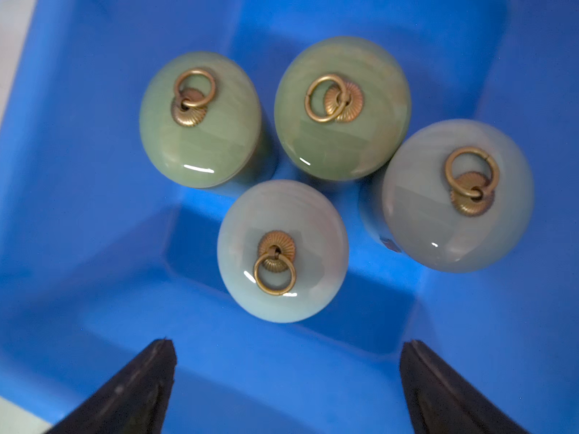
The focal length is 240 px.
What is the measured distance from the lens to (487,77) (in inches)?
8.35

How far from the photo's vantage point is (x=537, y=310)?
0.12m

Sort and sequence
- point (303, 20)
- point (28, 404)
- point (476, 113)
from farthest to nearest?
point (303, 20) → point (476, 113) → point (28, 404)

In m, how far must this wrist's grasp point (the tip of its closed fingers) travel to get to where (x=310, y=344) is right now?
0.13

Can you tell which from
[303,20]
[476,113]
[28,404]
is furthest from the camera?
[303,20]

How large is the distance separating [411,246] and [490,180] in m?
0.05

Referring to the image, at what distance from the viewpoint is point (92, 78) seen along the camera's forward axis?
15.4 centimetres

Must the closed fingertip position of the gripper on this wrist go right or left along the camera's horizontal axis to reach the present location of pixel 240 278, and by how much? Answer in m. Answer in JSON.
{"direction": "left", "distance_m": 0.031}

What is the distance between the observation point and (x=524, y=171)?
0.13m

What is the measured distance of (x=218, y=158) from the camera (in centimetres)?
15.1

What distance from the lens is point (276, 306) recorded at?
0.15 metres

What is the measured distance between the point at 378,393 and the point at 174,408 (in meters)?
0.14

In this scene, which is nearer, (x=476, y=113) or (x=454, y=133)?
(x=454, y=133)

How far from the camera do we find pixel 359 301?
0.741 feet

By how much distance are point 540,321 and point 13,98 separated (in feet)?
0.98

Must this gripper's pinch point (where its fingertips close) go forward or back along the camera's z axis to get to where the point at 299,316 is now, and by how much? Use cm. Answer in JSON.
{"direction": "forward", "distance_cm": 5.1}

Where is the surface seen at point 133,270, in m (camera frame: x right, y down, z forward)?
(-0.136, 0.044, 0.215)

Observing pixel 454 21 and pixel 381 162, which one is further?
pixel 454 21

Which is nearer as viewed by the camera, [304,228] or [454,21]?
[304,228]

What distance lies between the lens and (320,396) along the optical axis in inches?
6.43

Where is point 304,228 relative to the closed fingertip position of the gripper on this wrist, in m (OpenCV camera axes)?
(0.007, -0.044, 0.050)

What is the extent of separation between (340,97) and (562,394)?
16.6cm

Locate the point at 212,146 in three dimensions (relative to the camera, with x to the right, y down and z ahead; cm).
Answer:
(-4.7, -4.0, 15.0)

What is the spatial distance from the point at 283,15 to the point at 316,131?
16.5 centimetres

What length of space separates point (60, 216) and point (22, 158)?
0.04 metres

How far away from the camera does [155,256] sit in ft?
0.77

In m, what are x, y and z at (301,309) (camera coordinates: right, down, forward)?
(0.007, 0.052, 0.146)
